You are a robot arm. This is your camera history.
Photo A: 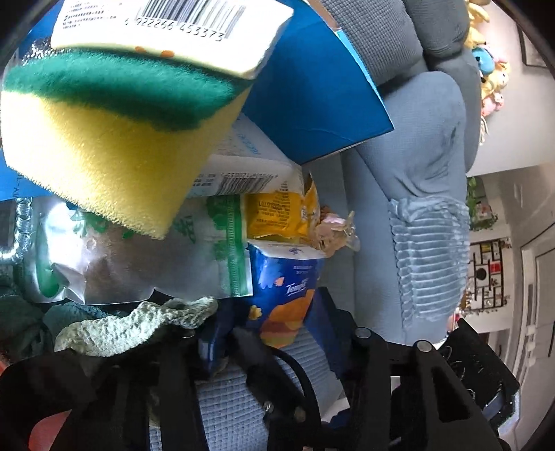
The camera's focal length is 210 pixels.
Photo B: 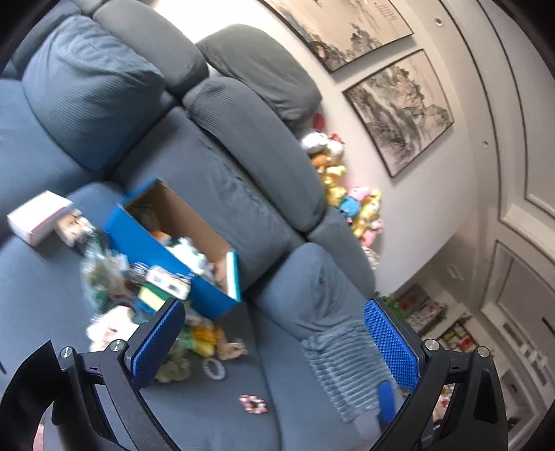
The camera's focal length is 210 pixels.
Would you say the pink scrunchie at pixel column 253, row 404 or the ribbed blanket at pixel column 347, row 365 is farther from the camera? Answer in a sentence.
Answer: I think the ribbed blanket.
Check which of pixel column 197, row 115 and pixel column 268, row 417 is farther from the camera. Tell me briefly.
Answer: pixel column 197, row 115
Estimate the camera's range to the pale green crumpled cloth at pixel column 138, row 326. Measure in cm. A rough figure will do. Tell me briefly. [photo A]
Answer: Somewhere near 5 cm.
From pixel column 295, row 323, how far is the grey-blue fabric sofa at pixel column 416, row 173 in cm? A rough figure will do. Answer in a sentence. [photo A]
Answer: My estimate is 57 cm.
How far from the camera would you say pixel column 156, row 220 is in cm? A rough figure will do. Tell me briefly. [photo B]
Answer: Estimated at 50 cm.
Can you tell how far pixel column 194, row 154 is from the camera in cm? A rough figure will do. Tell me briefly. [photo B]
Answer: 56 cm or so.
